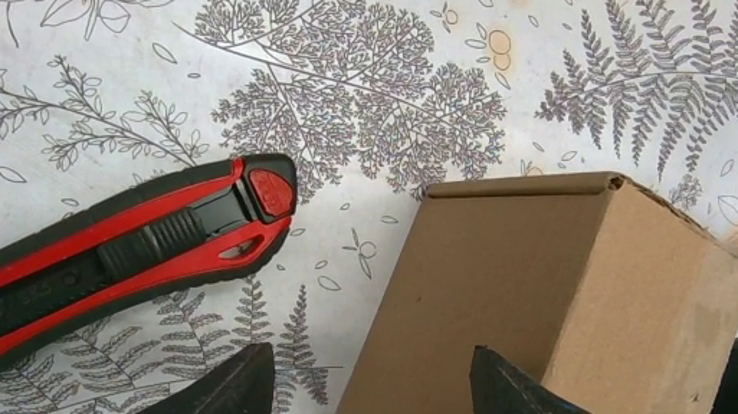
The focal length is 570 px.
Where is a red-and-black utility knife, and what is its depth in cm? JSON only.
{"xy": [205, 223], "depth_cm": 18.7}
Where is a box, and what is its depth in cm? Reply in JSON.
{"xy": [576, 273], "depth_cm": 14.0}
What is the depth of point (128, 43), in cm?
18.3
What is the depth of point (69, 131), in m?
0.18
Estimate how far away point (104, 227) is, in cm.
17.1
